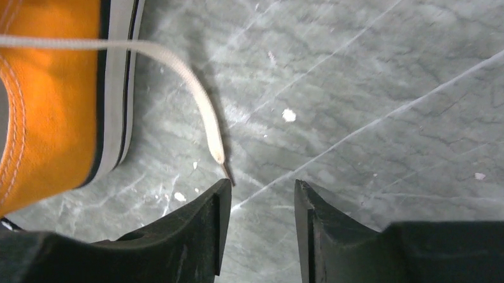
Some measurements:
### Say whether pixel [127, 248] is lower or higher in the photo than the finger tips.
lower

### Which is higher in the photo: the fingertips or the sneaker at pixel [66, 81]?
the sneaker at pixel [66, 81]

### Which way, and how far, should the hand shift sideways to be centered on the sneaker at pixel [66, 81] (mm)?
left: 89 millimeters

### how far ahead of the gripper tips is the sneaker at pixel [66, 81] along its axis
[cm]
approx. 2.3 centimeters

